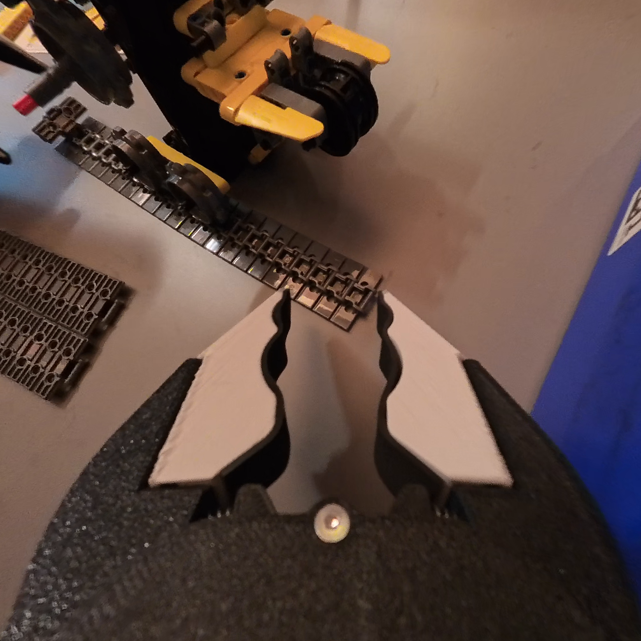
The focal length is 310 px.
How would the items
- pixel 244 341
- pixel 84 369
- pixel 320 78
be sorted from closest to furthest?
pixel 244 341 → pixel 320 78 → pixel 84 369

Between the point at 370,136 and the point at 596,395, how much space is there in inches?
7.77

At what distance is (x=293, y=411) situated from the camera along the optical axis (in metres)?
0.163

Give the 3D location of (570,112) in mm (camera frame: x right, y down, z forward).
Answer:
(158, -131, 189)

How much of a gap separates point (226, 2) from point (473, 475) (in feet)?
0.652

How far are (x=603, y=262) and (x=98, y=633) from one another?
207mm

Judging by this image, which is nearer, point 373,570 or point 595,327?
point 373,570

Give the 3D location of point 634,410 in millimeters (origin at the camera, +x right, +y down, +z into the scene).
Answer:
(74, 21, 69)

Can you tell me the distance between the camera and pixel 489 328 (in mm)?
157

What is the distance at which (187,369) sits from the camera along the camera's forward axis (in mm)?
92

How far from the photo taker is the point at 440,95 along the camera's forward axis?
0.212m

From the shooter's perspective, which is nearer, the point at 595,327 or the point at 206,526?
the point at 206,526

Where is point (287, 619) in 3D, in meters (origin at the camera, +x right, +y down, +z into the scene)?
(-0.004, 0.040, 0.042)

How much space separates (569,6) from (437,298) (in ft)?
0.813

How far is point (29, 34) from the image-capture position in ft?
1.061

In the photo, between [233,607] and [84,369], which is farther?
[84,369]

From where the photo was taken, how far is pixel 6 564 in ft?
0.541

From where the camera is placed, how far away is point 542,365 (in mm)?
147

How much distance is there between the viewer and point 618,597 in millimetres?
44

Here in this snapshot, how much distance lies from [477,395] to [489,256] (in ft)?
0.391

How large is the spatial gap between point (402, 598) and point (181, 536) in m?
0.035

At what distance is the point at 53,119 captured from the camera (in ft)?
0.828

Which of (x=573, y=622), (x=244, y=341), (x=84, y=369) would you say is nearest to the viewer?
(x=573, y=622)
